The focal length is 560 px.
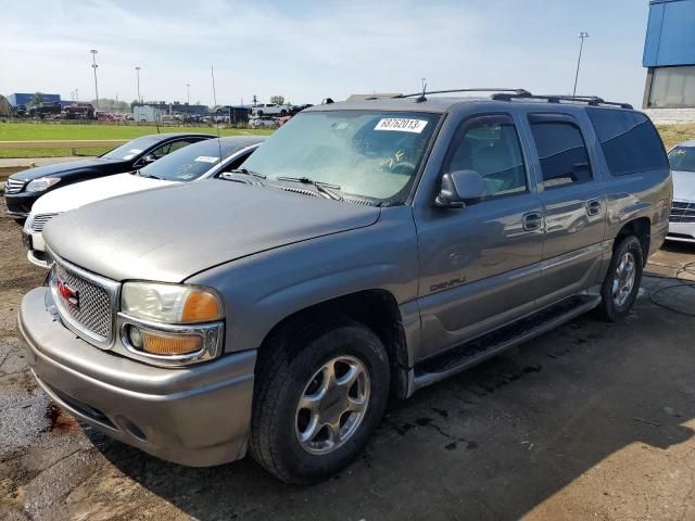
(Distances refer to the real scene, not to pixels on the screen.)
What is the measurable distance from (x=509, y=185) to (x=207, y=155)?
430 cm

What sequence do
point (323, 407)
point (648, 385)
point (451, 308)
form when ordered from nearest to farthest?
point (323, 407) → point (451, 308) → point (648, 385)

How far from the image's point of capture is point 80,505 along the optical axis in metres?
2.64

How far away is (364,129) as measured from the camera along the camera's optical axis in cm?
358

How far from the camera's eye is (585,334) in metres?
4.99

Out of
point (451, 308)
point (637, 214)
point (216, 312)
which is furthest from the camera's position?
point (637, 214)

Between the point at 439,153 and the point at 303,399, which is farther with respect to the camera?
the point at 439,153

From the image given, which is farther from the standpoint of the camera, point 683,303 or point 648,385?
point 683,303

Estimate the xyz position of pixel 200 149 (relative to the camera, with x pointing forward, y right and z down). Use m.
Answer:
(7.13, -1.88, -1.42)

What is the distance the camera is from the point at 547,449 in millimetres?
3186

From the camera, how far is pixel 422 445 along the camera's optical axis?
3195 millimetres

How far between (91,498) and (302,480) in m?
1.01

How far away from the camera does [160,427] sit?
2.27m

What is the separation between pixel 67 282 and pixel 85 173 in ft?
20.2

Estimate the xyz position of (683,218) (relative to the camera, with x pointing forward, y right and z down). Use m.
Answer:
(7.68, 4.61, -0.57)

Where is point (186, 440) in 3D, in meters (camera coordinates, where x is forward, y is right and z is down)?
(2.30, -0.66, 0.74)

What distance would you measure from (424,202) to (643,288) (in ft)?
14.8

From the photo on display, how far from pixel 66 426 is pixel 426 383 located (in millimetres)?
2125

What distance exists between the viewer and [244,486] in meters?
2.81

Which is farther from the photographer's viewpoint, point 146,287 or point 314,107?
point 314,107

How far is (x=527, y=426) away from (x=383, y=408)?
100 cm

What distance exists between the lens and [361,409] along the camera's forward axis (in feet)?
9.64

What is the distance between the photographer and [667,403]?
3.78 metres
